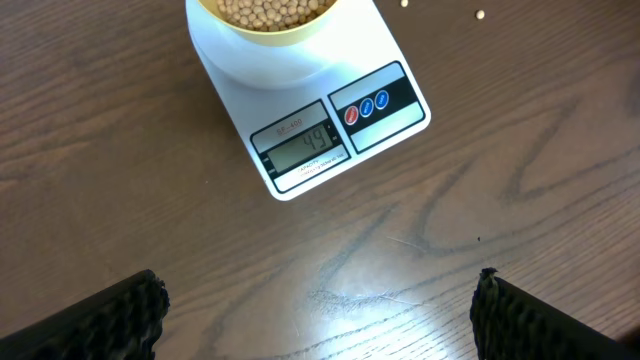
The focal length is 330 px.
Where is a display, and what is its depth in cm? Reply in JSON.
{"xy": [312, 143], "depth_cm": 27.0}
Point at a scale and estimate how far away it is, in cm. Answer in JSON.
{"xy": [343, 108], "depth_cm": 27.0}
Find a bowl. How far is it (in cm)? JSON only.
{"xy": [285, 38], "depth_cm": 22.5}
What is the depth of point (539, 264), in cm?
28.3
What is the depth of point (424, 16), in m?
0.296
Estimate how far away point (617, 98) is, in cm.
29.2
